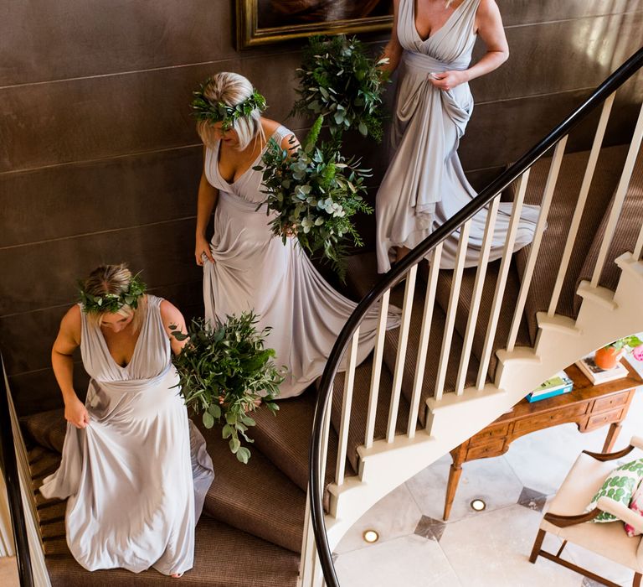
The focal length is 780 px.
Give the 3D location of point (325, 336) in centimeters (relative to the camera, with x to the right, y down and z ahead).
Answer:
(2, 22, 404)

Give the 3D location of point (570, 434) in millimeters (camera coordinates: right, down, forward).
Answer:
(1750, 991, 5492)

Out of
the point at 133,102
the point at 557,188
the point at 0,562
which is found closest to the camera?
the point at 0,562

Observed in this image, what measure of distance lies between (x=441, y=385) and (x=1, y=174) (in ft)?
7.27

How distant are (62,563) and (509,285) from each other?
254 cm

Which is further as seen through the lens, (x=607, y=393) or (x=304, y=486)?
(x=607, y=393)

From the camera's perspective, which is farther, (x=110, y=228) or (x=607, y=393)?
(x=607, y=393)

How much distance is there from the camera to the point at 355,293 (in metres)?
4.32

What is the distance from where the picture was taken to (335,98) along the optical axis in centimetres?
347

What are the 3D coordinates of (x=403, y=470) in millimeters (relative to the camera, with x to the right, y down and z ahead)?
(384, 821, 3641)

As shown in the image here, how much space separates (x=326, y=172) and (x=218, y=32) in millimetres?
1002

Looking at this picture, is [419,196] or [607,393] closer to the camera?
[419,196]

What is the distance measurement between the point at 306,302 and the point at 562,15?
2053mm

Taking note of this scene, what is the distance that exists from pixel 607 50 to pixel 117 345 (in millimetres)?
3097

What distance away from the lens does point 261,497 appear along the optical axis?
388 centimetres

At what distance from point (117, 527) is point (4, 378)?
985 millimetres

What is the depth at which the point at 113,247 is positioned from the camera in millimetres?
4043

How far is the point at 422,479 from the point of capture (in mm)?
5160

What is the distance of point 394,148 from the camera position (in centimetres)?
388

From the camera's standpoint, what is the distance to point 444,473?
17.1 feet

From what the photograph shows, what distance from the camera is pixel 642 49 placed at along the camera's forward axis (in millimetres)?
2738

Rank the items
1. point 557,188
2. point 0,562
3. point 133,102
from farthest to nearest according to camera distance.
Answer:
point 557,188
point 133,102
point 0,562

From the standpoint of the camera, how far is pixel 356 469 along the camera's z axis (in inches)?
141
